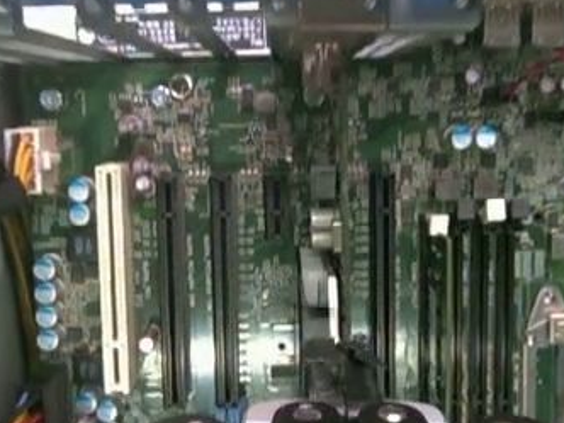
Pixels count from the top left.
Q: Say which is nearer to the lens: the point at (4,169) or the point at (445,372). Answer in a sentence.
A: The point at (4,169) is nearer the lens.
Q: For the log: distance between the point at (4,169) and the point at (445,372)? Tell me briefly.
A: Somewhere around 0.182 m.
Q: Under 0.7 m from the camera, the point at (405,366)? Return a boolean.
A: true
